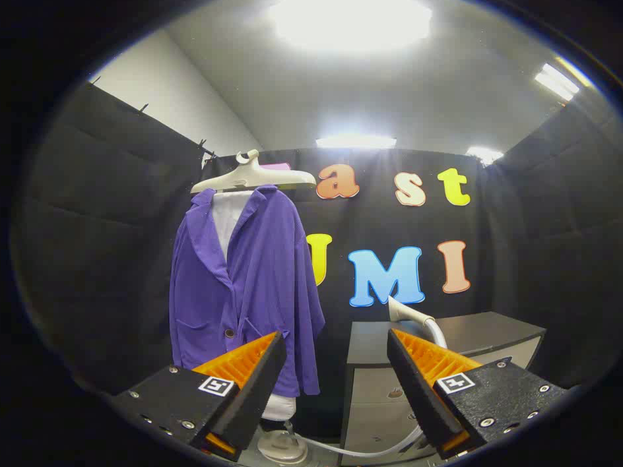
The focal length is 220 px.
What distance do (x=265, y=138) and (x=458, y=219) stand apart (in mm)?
3133

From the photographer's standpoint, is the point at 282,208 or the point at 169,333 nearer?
the point at 282,208

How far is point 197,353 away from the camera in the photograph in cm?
40.0

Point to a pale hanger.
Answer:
(252,178)

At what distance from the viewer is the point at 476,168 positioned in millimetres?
1008

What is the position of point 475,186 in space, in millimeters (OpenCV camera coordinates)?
(945, -330, 973)

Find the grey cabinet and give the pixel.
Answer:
[377, 405]

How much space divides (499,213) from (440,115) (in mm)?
2135

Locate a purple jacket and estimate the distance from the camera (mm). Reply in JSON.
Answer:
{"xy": [249, 285], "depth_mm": 429}

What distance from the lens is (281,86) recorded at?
1931 mm

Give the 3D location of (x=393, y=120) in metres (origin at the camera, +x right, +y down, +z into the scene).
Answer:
(1.046, -1.767, 2.380)

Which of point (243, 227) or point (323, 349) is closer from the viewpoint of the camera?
point (243, 227)

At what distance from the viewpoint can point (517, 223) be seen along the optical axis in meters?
0.687

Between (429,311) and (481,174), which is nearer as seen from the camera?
(429,311)

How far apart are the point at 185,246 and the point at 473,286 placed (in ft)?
3.927

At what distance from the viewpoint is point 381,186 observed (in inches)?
42.97

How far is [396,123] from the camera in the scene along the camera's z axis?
2.437m

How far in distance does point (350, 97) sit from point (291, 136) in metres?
1.266

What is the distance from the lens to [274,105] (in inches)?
90.47

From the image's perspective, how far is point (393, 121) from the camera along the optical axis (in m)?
2.390
